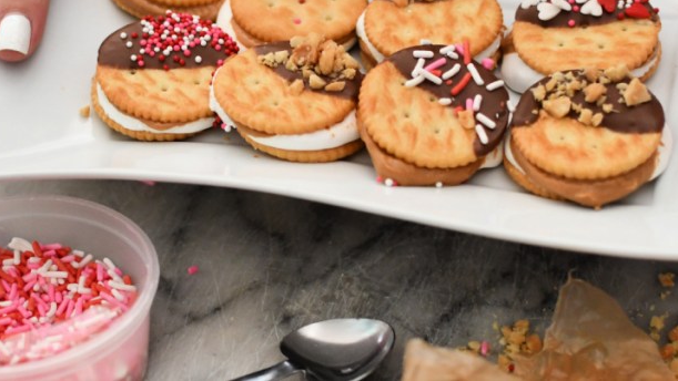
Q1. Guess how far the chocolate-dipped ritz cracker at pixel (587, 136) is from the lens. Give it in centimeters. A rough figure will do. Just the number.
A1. 51

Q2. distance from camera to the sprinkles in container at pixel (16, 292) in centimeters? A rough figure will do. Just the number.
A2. 51

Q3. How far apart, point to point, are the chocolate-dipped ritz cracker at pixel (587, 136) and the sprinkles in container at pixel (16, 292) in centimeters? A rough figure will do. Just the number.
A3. 18

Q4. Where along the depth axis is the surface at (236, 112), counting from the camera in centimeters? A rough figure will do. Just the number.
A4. 52

